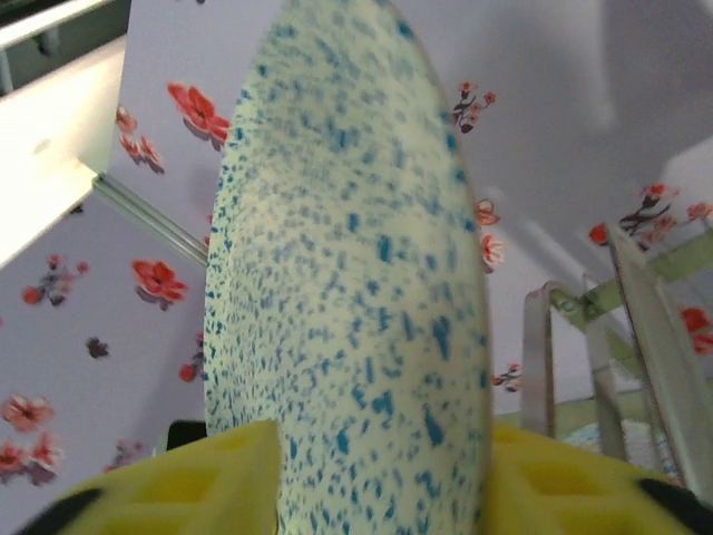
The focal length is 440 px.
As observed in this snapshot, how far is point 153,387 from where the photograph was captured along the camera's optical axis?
2.593ft

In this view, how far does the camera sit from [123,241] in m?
0.849

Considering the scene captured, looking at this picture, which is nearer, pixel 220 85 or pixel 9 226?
pixel 220 85

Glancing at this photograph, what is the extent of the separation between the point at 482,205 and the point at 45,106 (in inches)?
107.66

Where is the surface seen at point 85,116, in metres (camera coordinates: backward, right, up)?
(-2.696, -1.723, 0.954)

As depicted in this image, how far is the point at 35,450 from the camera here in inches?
26.37

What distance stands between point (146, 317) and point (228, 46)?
525mm

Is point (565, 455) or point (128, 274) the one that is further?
point (128, 274)

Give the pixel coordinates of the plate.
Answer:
(357, 280)

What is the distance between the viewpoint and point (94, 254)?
2.679 ft

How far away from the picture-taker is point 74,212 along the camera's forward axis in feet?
2.705

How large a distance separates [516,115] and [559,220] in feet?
0.490

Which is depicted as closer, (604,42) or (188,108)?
(604,42)

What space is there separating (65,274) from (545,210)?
2.653 ft

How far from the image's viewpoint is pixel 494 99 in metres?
0.466

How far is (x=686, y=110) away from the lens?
0.401m

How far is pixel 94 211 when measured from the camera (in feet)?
2.763

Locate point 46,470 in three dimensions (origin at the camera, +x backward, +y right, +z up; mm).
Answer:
(-668, -488, -315)
